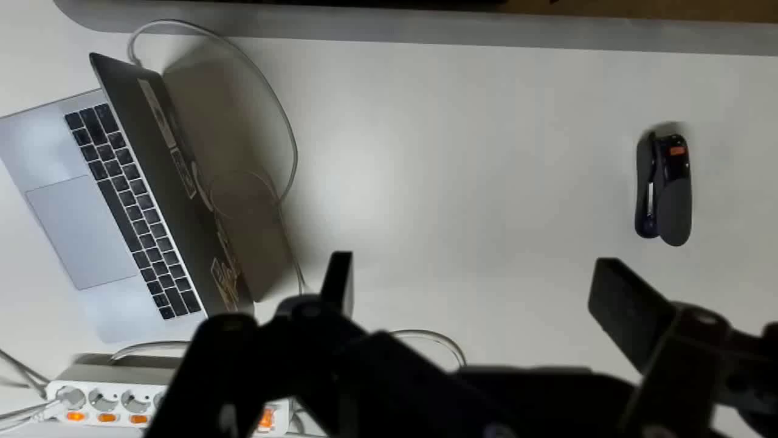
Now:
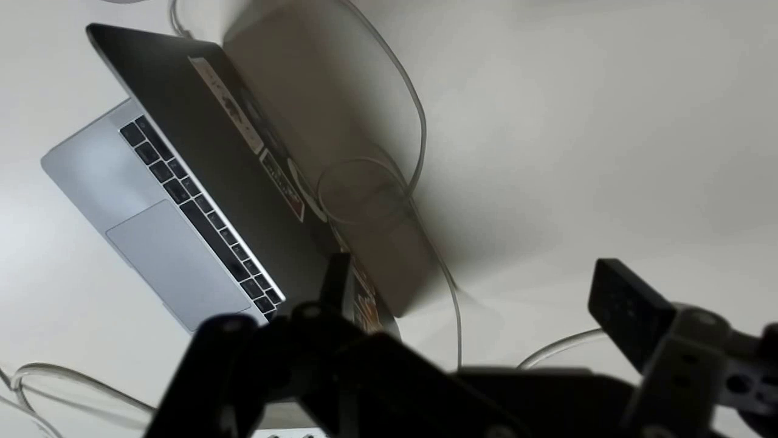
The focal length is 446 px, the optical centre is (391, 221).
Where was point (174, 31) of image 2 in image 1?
[129, 59]
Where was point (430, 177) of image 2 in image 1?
[296, 195]
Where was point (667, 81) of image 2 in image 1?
[450, 161]
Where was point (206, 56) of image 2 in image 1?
[149, 80]
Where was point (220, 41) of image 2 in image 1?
[161, 72]
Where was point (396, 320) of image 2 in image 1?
[254, 304]
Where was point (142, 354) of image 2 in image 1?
[24, 307]
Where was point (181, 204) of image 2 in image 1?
[99, 181]
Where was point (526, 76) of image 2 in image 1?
[366, 140]
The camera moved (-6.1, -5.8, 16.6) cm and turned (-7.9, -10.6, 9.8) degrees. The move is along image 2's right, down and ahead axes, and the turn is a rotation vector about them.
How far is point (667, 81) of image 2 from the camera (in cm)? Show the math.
Same point in image 1: (450, 161)
Lens distortion: small
With the camera's turn undone = (450, 161) rotated by (7.9, 10.6, -9.8) degrees = (522, 76)
Parallax in x = 522 - 667 = -145 px
Pixels from centre = 522 - 391 = 131 px
Depth = (focal length * move right - pixels from centre * move ahead) / parallax = (446 * (-6.1) - 131 * 16.6) / (-145) = (-2720.6 - 2174.6) / (-145) = -4895.2 / (-145) = 33.8 cm
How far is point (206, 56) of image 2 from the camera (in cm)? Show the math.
Same point in image 1: (149, 80)
Lens distortion: small
With the camera's turn undone = (149, 80) rotated by (7.9, 10.6, -9.8) degrees = (214, 60)
Parallax in x = 214 - 206 = 8 px, too small to triangulate
Depth: about 29.2 cm
